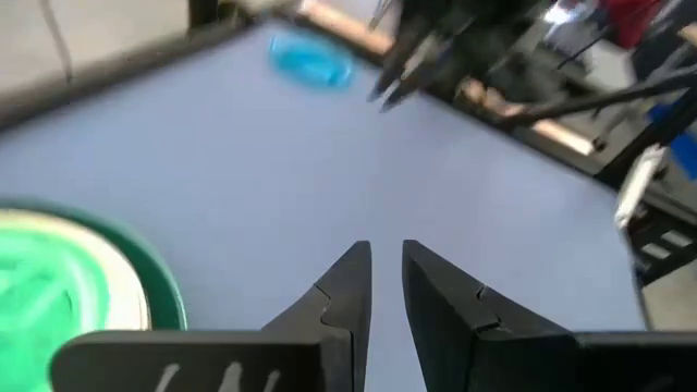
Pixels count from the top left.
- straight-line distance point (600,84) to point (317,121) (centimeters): 83.3
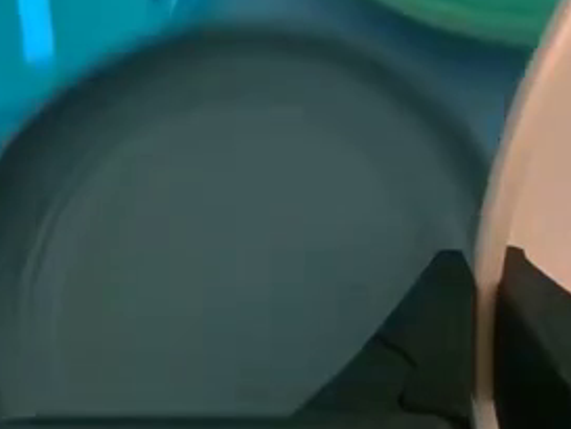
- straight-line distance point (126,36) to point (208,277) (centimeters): 10.5
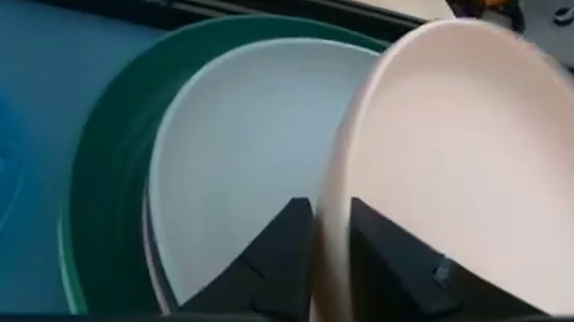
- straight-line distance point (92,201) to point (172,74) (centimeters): 8.5
